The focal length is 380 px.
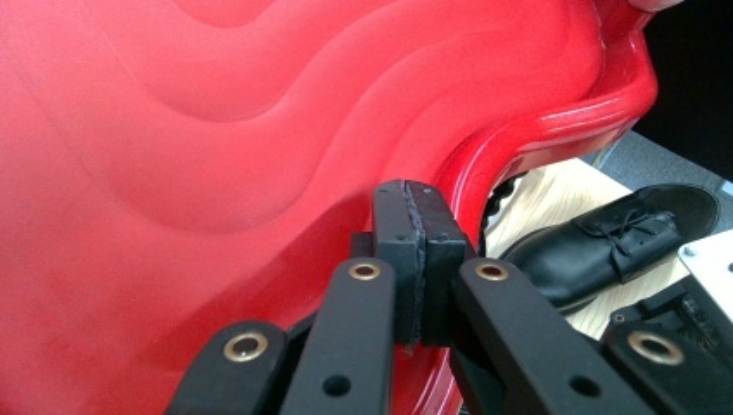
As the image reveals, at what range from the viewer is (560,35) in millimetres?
161

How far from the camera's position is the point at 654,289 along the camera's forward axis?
452 millimetres

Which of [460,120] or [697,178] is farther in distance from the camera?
[697,178]

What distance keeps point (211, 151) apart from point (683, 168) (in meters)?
1.868

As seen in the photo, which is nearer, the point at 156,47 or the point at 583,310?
the point at 156,47

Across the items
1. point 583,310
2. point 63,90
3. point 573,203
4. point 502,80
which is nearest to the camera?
point 63,90

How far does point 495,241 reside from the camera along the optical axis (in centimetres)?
47.6

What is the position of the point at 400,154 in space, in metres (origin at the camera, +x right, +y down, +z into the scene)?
(0.011, -0.018, 0.126)

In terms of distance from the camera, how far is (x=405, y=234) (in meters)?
0.082

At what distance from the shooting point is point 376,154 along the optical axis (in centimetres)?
12.1

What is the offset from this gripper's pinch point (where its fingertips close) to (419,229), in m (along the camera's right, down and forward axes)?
(0.002, 0.003, -0.027)

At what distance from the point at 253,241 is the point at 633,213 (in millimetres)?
434

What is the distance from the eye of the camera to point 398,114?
12.7 centimetres

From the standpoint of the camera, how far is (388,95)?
12.6 centimetres

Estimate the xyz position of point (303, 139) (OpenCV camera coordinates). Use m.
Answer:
(-0.019, -0.020, 0.111)

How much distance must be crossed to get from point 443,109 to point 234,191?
0.254ft

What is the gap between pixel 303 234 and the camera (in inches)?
4.36

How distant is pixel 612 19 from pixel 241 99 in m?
0.172

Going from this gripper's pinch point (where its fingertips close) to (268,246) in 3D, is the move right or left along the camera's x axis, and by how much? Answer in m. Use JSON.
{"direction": "left", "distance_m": 0.037}

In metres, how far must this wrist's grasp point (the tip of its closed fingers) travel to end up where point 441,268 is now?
0.032

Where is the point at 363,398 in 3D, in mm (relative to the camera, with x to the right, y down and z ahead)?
(0, 24, 46)

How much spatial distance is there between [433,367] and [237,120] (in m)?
0.081

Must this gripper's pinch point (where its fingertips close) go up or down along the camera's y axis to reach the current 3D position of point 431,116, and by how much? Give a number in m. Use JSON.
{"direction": "up", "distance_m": 0.034}

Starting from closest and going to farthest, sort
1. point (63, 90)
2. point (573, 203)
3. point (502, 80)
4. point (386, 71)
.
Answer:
point (63, 90)
point (386, 71)
point (502, 80)
point (573, 203)

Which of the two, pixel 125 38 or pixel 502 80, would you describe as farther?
pixel 502 80

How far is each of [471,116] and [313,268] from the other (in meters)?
0.079

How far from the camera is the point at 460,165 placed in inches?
4.63
